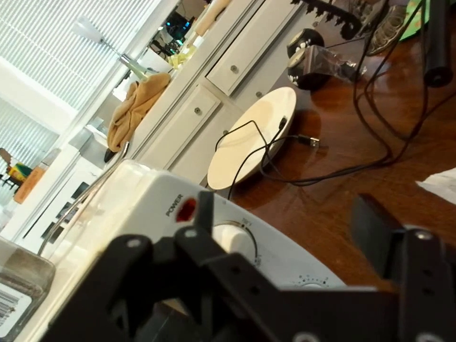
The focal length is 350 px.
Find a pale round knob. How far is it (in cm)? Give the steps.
Location: (232, 238)
Edges: (219, 224), (254, 259)
Span in pixels = √((254 - 219)² + (259 - 224)²) = 49 px
True span ≈ 2.6 cm
Distance from the camera = focal length · true span / span in pixels = 350 · 2.6 / 49 = 18.6 cm
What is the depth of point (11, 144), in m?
1.945
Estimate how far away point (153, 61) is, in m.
1.899
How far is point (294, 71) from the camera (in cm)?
56.5
